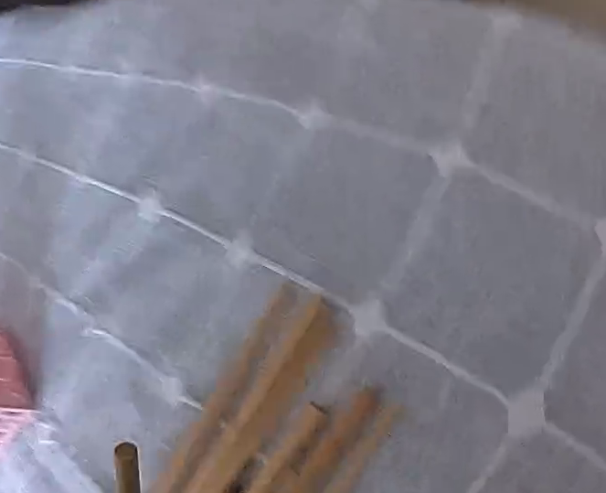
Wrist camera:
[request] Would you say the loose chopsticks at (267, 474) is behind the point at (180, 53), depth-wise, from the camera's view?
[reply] no
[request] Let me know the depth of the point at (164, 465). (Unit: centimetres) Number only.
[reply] 24.2
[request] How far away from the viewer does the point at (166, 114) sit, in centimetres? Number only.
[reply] 30.4
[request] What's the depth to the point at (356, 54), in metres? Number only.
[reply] 0.254
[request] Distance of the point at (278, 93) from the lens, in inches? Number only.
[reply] 10.6
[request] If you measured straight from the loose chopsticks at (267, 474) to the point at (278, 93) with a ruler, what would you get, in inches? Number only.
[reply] 6.9
